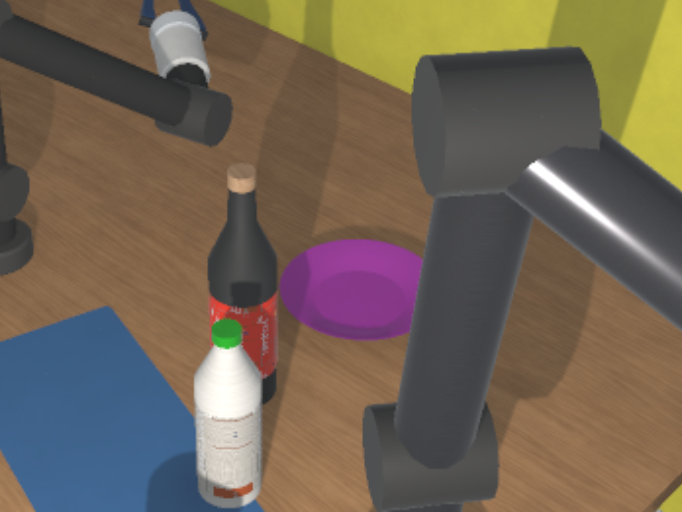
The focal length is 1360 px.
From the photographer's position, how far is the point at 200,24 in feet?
6.217

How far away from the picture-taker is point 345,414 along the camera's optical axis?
1.549 metres

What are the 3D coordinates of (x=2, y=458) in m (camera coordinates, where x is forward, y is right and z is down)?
(1.475, -0.370, 0.221)

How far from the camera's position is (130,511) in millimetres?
1422

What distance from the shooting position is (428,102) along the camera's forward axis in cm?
93.0

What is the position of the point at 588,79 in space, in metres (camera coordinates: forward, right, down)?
(0.910, 0.165, -0.118)

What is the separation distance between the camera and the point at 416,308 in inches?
43.09

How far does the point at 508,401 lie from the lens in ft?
5.176

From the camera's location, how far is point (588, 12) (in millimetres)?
1831

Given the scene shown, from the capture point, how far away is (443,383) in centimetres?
112.1

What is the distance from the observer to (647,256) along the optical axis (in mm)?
913
